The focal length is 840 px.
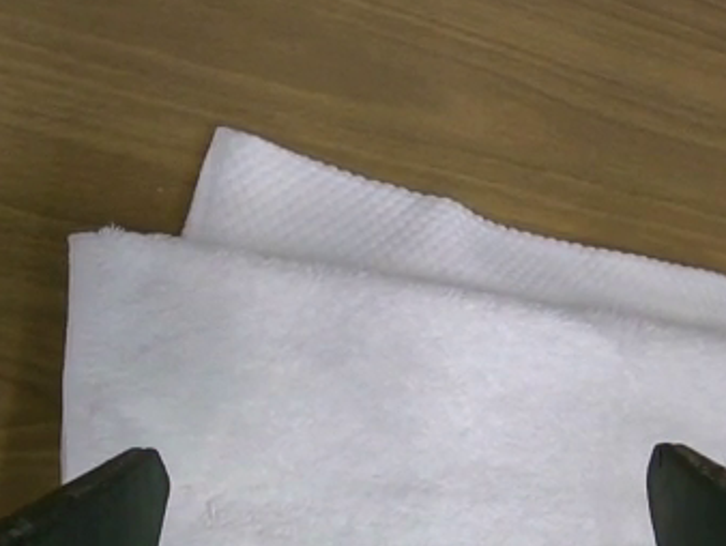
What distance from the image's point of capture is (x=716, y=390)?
317 mm

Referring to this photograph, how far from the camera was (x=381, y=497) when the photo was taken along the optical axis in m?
0.282

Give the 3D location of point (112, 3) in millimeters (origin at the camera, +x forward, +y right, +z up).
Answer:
(313, -88, 95)

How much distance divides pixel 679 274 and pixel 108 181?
0.224 metres

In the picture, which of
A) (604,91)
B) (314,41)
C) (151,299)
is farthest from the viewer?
(604,91)

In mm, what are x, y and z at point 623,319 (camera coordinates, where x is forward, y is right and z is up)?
(313, 99, -17)

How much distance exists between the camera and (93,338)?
0.865 feet

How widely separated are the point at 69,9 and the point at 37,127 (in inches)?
1.73

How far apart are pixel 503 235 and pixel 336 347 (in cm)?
8.9

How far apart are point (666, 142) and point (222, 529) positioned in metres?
0.242

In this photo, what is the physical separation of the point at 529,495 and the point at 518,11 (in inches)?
7.65

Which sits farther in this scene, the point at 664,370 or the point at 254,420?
the point at 664,370

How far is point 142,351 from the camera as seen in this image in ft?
0.879

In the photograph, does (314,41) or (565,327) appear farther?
(314,41)

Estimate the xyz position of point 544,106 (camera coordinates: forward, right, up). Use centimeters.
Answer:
(34.7, 7.4, 6.8)

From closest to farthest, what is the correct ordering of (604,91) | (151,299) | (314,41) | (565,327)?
1. (151,299)
2. (565,327)
3. (314,41)
4. (604,91)

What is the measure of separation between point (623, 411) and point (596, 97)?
133 mm

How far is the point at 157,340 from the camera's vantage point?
271mm

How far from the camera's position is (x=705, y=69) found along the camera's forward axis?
369 millimetres

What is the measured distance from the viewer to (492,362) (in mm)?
296

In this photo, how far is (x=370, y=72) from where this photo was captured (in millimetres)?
332

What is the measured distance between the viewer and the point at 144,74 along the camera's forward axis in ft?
1.021
